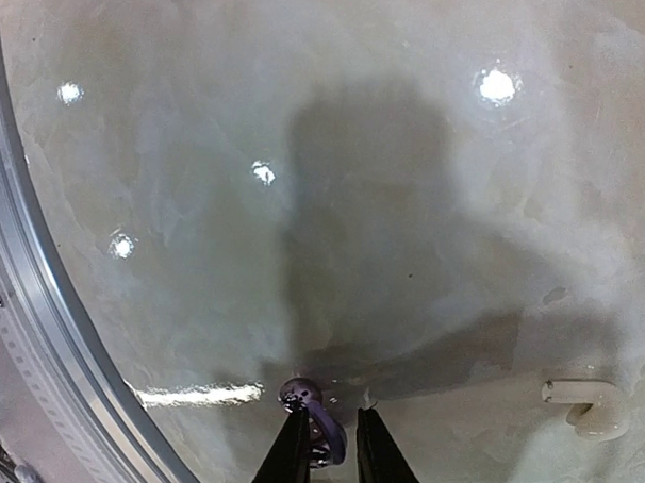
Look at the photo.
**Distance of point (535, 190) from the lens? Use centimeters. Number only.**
7.2

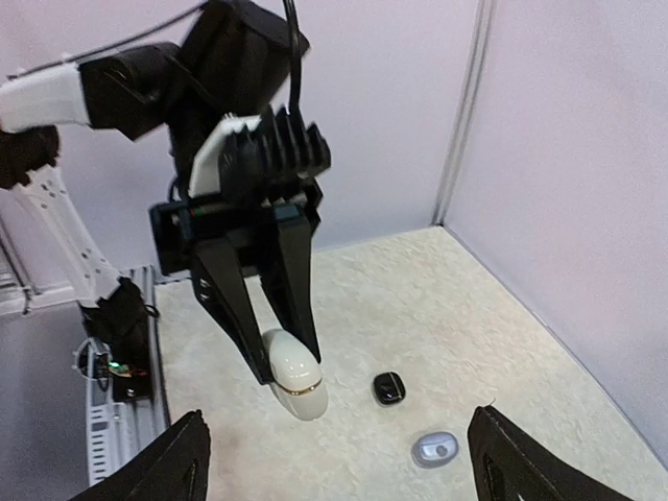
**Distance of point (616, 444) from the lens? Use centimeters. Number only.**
42.2

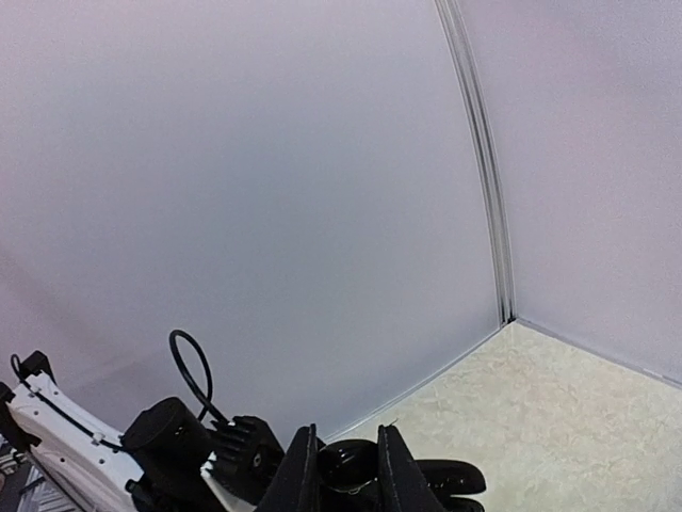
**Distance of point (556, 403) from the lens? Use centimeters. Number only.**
51.6

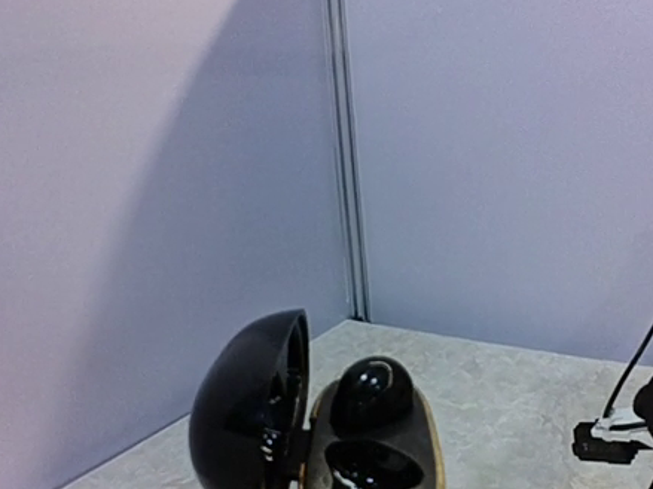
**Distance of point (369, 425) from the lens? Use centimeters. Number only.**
8.9

